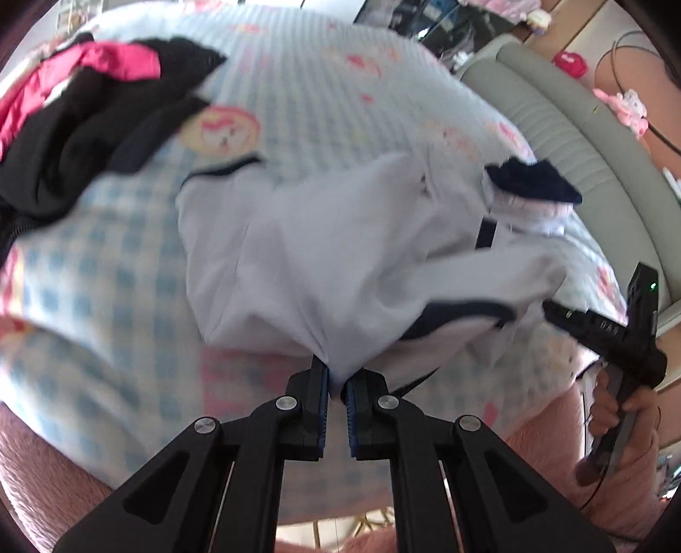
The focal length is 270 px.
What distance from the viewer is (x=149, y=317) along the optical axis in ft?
0.448

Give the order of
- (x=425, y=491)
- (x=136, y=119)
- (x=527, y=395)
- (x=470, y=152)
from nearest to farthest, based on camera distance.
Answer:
(x=425, y=491) → (x=136, y=119) → (x=527, y=395) → (x=470, y=152)

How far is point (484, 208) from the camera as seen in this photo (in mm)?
438

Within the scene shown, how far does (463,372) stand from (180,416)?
0.250 m

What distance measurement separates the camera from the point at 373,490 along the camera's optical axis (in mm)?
163

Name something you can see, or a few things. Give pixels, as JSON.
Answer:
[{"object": "padded grey headboard", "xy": [577, 139]}, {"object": "checked blanket", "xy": [104, 299]}, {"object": "white garment", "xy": [340, 264]}]

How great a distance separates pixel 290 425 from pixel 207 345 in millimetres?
110

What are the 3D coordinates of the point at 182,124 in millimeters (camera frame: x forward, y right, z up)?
(234, -186, 182)

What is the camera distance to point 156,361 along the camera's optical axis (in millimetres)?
129

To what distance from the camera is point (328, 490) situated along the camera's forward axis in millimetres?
147

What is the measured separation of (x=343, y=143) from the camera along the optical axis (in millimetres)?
338

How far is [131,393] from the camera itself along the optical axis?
0.113 meters

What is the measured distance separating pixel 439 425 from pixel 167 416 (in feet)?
0.495

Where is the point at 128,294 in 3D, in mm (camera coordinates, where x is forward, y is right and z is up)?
(132, -138, -11)

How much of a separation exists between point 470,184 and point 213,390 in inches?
20.96

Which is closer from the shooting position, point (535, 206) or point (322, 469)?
point (322, 469)

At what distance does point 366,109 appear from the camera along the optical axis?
428 mm

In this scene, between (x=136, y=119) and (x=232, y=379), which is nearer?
(x=232, y=379)
